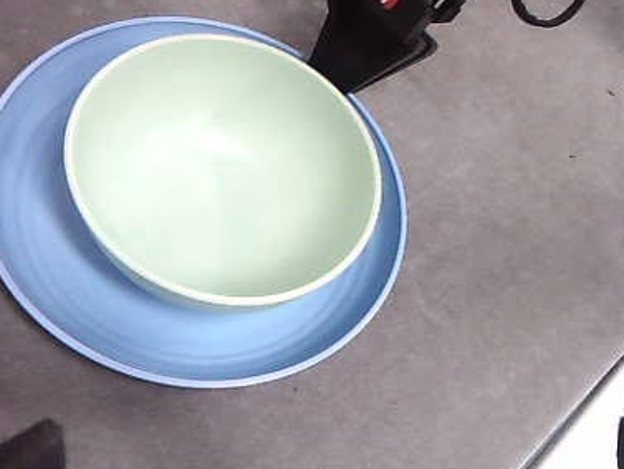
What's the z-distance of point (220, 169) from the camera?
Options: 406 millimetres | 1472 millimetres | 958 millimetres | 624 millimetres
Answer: 406 millimetres
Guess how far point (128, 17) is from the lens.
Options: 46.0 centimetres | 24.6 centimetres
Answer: 46.0 centimetres
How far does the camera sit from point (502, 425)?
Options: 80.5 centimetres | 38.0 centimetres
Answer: 38.0 centimetres
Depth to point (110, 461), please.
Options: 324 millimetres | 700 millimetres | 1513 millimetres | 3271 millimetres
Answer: 324 millimetres
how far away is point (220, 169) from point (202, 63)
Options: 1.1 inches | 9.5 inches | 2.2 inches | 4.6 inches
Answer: 2.2 inches
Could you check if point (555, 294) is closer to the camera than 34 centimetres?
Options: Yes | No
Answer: No
